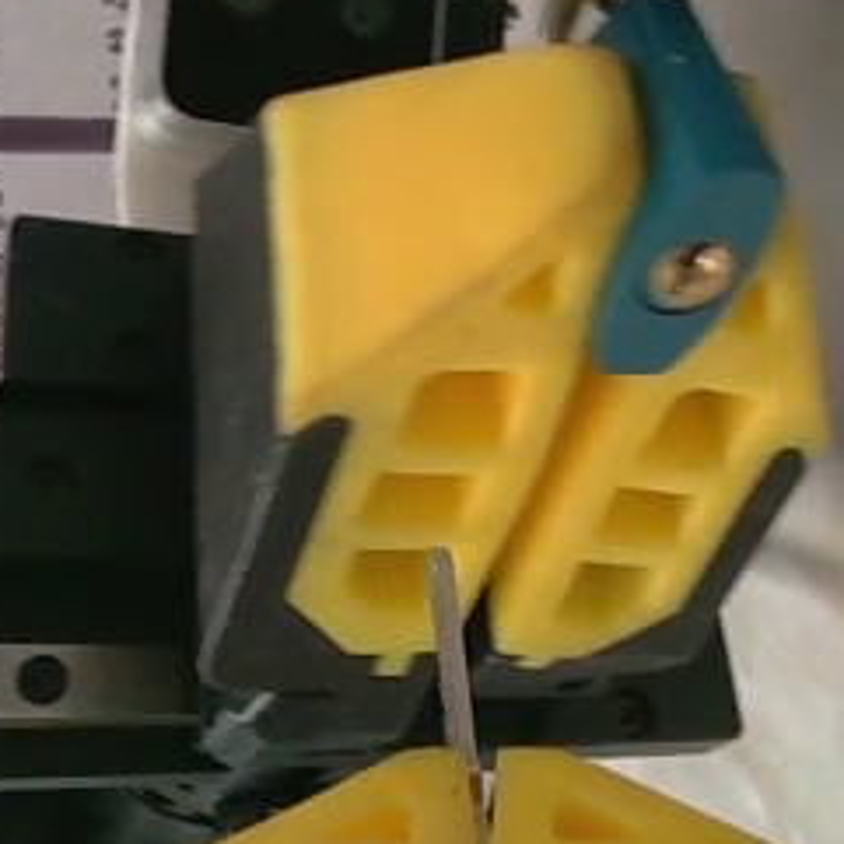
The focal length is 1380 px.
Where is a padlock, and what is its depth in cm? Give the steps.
Pixel: (691, 152)
Edges: (687, 352), (691, 13)
Apparent size = √((691 - 687)² + (352 - 13)²) = 339 px
Physical size ≈ 2.9 cm
Distance = focal length · physical size / apparent size = 1380 · 2.9 / 339 = 11.8 cm
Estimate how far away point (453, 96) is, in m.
0.122
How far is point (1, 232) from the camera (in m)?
0.752
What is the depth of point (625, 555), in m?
0.140
